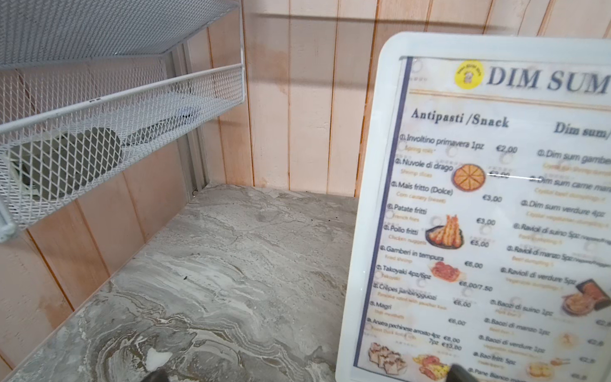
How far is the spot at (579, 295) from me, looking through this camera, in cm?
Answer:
About 15.2 cm.
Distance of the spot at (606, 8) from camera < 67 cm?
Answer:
Yep.
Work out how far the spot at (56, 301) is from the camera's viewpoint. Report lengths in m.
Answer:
About 0.285 m.
